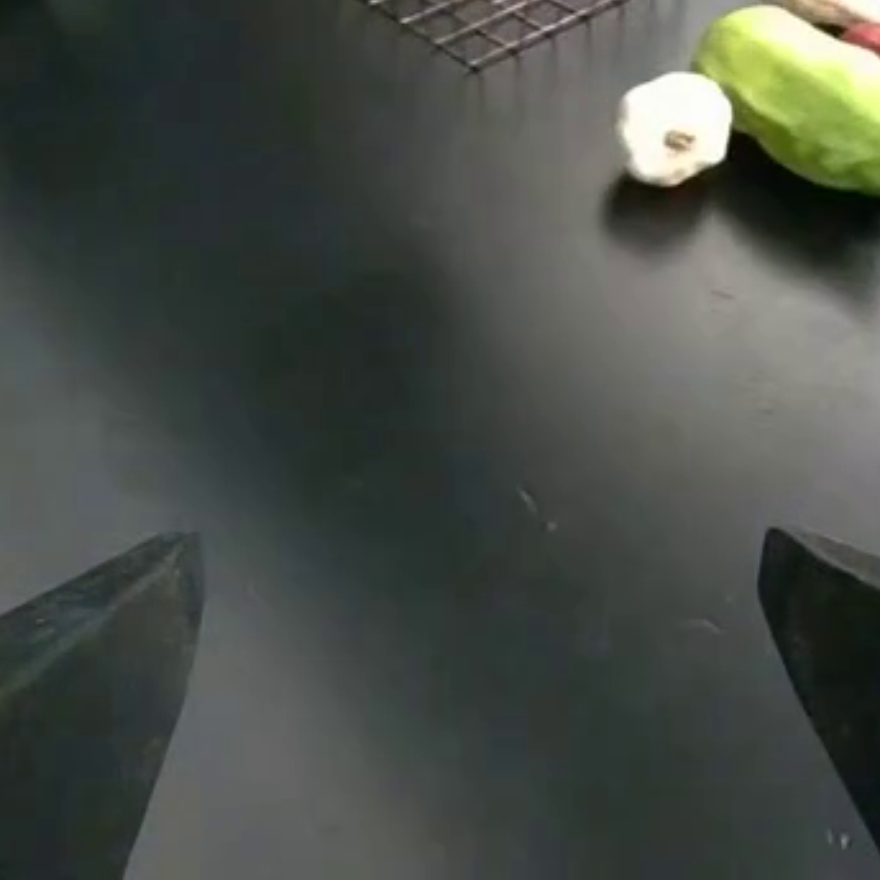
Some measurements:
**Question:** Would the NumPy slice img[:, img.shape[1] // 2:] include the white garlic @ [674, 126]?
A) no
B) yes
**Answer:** B)

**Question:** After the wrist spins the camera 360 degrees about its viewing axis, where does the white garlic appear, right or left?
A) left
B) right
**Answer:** B)

